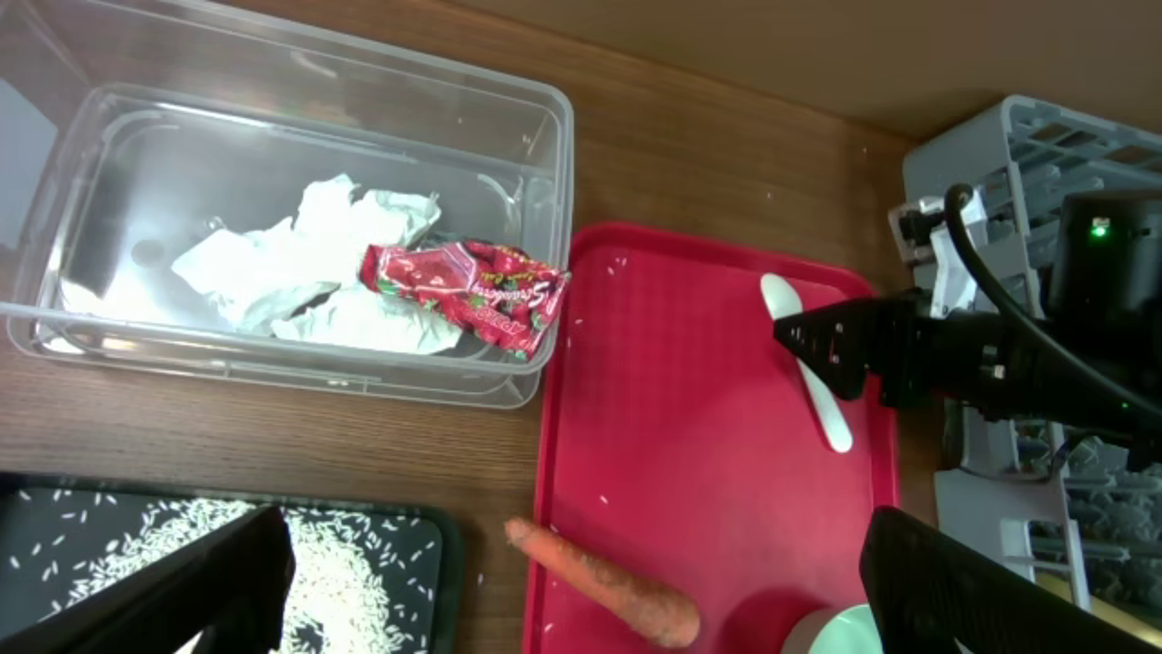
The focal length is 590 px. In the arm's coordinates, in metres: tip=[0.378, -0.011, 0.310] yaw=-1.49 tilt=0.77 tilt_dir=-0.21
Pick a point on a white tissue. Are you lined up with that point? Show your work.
White tissue: at (369, 320)
Going straight down, the gripper lands at: (452, 502)
Offset right in the picture ≈ -0.062 m
Offset up in the picture ≈ 0.114 m
Picture right, in the arm's axes = (cos(yaw), sin(yaw)) = (cos(-1.49), sin(-1.49)) = (0.081, -0.997)
Picture up, in the arm's axes = (-sin(yaw), cos(yaw)) = (0.997, 0.081)
Move = offset right × picture right + offset up × picture up = -0.062 × (0.081, -0.997) + 0.114 × (0.997, 0.081) = (0.109, 0.071) m
Goal = tip + move = (0.378, -0.011) + (0.109, 0.071) = (0.487, 0.060) m
Distance to move = √(0.109² + 0.071²) = 0.130 m
Lined up (within 0.02 m)? 0.130 ≥ 0.02, so no
